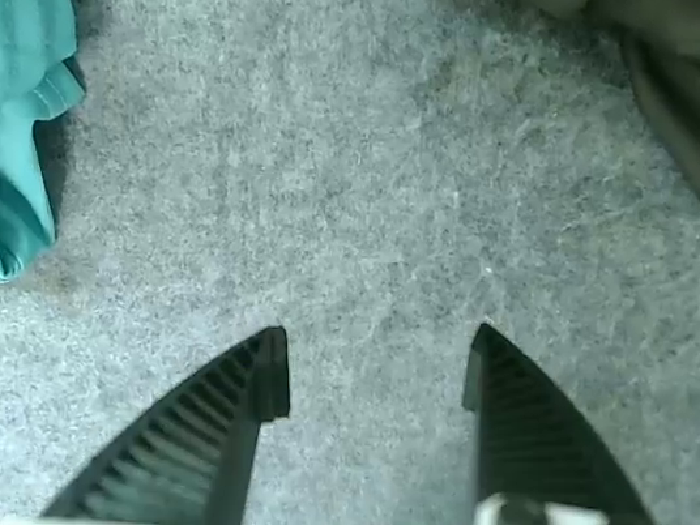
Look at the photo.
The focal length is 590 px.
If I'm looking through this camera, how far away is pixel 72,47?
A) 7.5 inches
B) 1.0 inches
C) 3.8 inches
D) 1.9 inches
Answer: A) 7.5 inches
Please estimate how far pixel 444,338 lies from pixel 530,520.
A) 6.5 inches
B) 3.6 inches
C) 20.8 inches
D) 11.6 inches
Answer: A) 6.5 inches
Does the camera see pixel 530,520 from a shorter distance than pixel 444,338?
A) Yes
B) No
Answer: A) Yes
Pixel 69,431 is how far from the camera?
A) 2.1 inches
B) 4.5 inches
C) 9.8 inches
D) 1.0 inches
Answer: C) 9.8 inches
